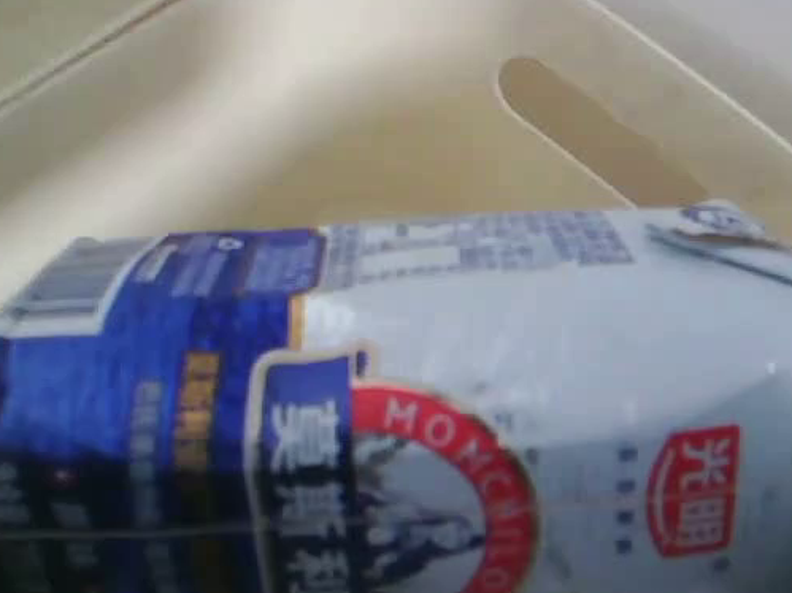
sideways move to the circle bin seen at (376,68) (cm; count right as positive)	-1.4
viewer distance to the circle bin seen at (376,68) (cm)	23.3
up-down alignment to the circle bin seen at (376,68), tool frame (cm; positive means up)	4.2
